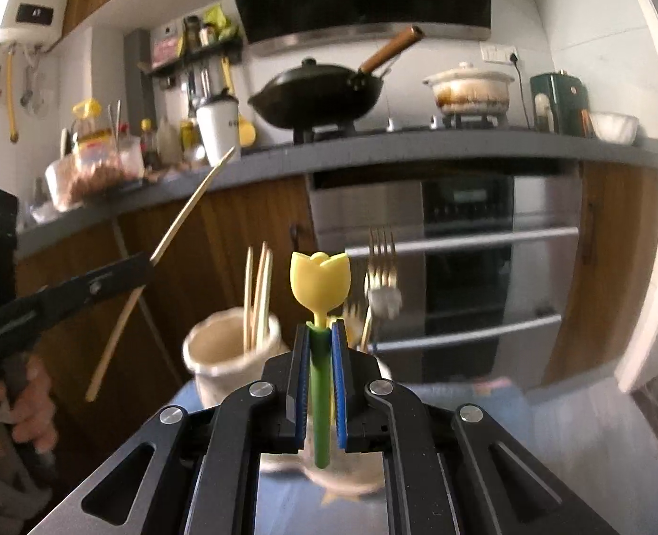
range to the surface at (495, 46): 0.740 meters.
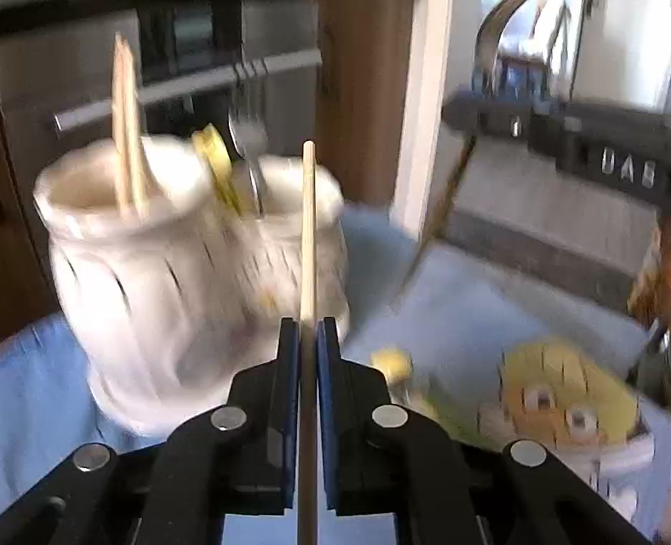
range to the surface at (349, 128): 0.982 meters.
